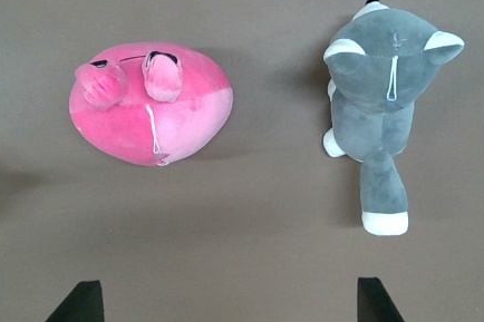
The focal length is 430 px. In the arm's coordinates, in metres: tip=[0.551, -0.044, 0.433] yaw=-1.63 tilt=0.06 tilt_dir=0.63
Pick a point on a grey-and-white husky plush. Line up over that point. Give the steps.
Grey-and-white husky plush: at (385, 90)
Spot straight below the gripper: (260, 150)
Gap right in the image ≈ 0.134 m
Gap up in the image ≈ 0.078 m
Image right, in the arm's axes = (cos(yaw), sin(yaw)) = (cos(-1.63), sin(-1.63)) = (-0.059, -0.998)
Image up, in the arm's axes = (-sin(yaw), cos(yaw)) = (0.998, -0.059)
Move = gap right × image right + gap up × image up = 0.134 × (-0.059, -0.998) + 0.078 × (0.998, -0.059) = (0.070, -0.138) m
Goal = tip + move = (0.551, -0.044) + (0.070, -0.138) = (0.621, -0.182) m
Length of the move = √(0.070² + (-0.138)²) = 0.155 m
Already lined up (within 0.02 m)? 0.155 ≥ 0.02, so no
